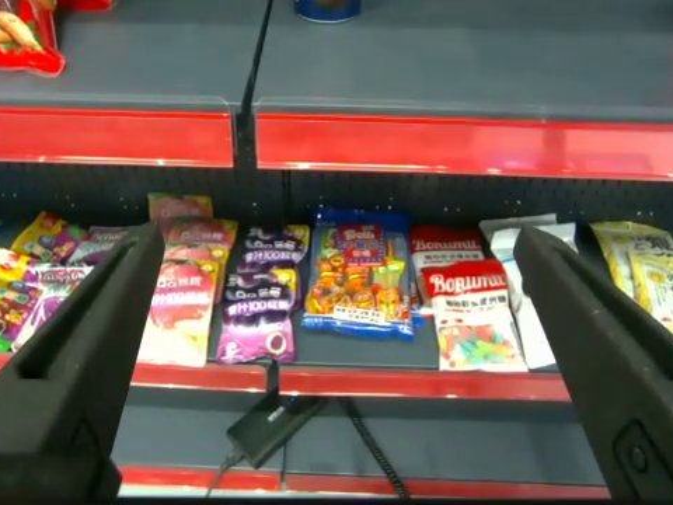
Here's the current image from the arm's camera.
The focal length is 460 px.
In terms of distance to the camera, between pixel x=129, y=55 and pixel x=285, y=359 the larger belongs to pixel x=285, y=359.
Looking at pixel x=241, y=181 and pixel x=578, y=63, what sits nearer the lens is pixel x=578, y=63.
Checking pixel x=232, y=222 against pixel x=358, y=413, the one with less depth is pixel x=232, y=222.
From where the picture was taken, pixel x=164, y=313 is about 66.1 centimetres away.
The estimated distance from pixel x=358, y=413 to pixel x=285, y=359 is 41.0 centimetres.
